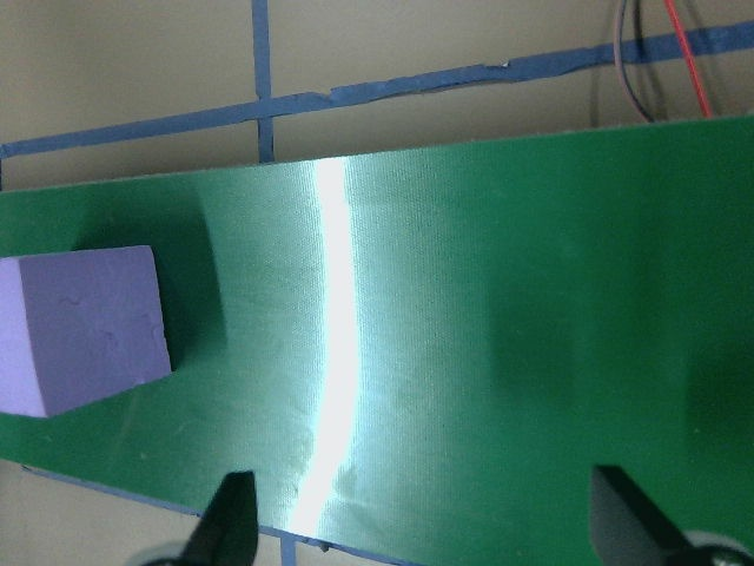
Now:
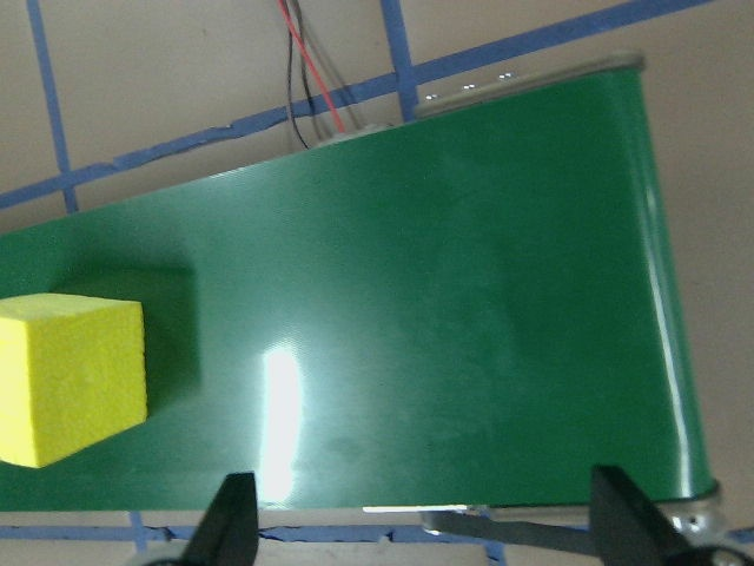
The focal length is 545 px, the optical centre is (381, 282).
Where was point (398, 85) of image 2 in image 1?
out of view
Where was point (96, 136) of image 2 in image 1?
[312, 58]
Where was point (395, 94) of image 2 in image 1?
out of view
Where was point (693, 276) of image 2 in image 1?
out of view
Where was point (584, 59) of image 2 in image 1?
out of view
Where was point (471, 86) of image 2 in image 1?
out of view
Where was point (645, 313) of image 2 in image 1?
out of view
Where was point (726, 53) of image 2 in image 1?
out of view
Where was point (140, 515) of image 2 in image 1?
hidden
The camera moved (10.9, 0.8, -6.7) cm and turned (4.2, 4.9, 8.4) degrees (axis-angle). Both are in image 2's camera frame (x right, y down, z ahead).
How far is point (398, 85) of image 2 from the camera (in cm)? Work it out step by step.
Same point in image 1: out of view, so can't triangulate
Depth by eye ≈ 28.0 cm
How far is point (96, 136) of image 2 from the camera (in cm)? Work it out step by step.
Same point in image 1: (312, 58)
Lens distortion: small
Corrected for the turn = (312, 58) rotated by (-4.2, -4.9, -8.4) degrees = (238, 116)
Disparity in x = 238 - 96 = 142 px
Pixels from centre = 238 - 381 = -143 px
Depth = (focal length × move right - pixels from centre × move ahead) / disparity = (545 × 10.9 - (-143) × (-6.7)) / 142 = (5940.5 - 958.1) / 142 = 4982.4 / 142 = 35.1 cm
